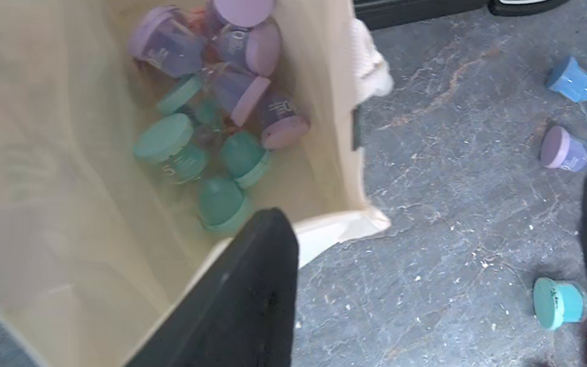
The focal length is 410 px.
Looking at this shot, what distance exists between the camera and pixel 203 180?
1.244 ft

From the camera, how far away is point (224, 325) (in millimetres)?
78

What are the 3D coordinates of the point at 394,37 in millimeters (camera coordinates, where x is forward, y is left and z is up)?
(427, -110, 151)

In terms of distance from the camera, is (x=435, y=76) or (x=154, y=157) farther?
(x=435, y=76)

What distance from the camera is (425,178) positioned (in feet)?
1.375

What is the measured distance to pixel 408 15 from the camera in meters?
0.416

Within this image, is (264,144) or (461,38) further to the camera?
(461,38)

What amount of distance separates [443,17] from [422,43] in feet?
0.140

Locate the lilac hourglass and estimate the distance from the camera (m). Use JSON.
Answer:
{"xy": [565, 149], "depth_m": 0.398}

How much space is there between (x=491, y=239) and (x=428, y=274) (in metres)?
0.076

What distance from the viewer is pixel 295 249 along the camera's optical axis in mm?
104

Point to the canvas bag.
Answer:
[22,18]

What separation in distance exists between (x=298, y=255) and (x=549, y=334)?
403mm

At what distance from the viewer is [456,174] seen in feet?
1.371

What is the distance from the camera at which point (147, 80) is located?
372mm

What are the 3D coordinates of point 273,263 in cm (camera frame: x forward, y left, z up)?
(9.5, 0.3, -1.5)

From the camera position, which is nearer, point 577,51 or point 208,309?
point 208,309

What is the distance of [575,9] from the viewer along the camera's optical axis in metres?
0.420

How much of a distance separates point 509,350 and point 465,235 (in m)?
0.108
